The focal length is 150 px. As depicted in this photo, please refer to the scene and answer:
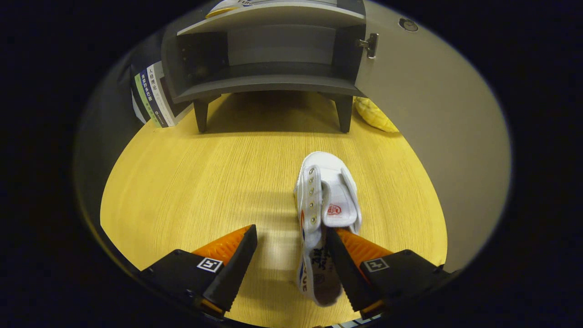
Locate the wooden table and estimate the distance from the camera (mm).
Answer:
(191,182), 219 mm

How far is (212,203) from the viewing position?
201 millimetres

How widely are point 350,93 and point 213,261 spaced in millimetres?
334

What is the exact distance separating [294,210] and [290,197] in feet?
0.081

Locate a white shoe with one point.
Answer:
[325, 201]

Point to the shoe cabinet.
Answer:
(269, 50)

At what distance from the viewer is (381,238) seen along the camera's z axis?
0.586 feet

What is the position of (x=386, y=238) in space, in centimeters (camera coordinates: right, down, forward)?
(15.1, 13.7, 17.9)

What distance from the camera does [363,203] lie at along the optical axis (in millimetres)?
222

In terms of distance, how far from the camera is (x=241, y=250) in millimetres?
88

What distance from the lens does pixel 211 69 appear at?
253 mm

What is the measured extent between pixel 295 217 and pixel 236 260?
13.4cm

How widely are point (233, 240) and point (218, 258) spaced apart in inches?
1.29

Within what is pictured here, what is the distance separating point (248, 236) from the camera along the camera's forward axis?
0.374 feet

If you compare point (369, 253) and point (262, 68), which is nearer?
point (369, 253)

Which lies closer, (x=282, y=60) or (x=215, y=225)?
(x=215, y=225)

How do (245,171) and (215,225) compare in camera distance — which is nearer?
(215,225)

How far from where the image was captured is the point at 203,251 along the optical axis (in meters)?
0.074

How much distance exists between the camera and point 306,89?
236mm

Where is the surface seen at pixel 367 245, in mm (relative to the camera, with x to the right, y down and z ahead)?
(57, 73, 90)
